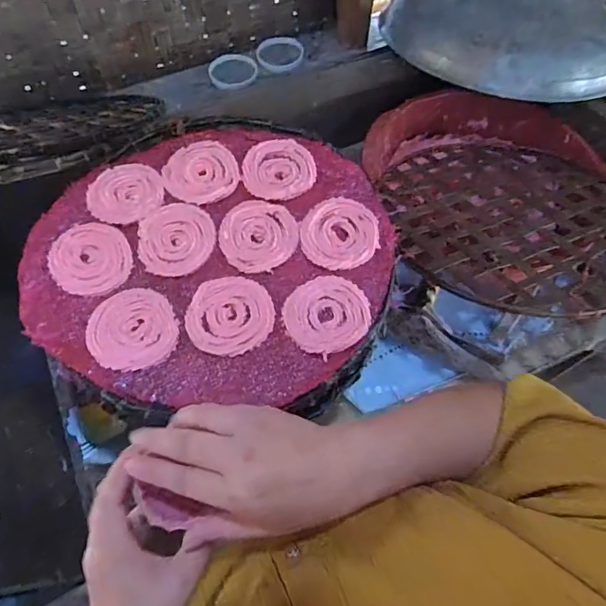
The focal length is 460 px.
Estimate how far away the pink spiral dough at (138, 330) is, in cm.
43.7
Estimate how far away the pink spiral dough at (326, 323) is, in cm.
44.6
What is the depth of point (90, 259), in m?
0.46
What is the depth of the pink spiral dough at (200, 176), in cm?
51.7
